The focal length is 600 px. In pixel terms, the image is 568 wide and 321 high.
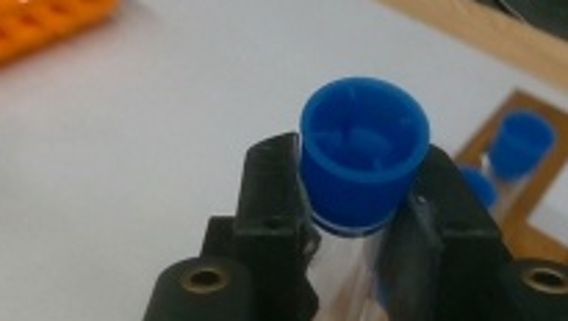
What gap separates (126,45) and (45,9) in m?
0.056

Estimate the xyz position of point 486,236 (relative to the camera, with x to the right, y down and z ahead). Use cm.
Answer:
(2.5, 0.9, 7.3)

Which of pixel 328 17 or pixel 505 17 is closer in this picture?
pixel 328 17

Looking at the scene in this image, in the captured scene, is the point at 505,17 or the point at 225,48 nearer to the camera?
the point at 225,48

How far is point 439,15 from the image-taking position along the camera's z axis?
0.506 meters

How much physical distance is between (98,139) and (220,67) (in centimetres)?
9.8

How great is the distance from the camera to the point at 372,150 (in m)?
0.083

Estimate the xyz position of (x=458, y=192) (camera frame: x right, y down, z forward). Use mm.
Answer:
(24, 4, 83)

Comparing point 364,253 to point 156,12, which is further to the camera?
point 156,12

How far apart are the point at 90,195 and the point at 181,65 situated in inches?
4.84

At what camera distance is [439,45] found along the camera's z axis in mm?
436

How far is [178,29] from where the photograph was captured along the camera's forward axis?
1.416 ft

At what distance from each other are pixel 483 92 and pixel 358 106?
1.124 ft

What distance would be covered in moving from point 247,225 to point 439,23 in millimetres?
458

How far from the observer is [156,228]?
30.3cm

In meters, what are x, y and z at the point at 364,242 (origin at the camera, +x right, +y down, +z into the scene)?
(0.012, 0.012, 0.088)

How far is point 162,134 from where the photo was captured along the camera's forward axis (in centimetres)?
35.3

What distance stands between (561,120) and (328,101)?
7.86 inches

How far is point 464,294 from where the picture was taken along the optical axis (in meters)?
0.076

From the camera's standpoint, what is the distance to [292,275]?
7.5 centimetres

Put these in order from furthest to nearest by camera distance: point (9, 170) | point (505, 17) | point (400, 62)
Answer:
1. point (505, 17)
2. point (400, 62)
3. point (9, 170)

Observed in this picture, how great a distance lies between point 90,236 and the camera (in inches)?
11.70

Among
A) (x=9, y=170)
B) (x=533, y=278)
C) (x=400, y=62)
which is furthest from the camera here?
(x=400, y=62)
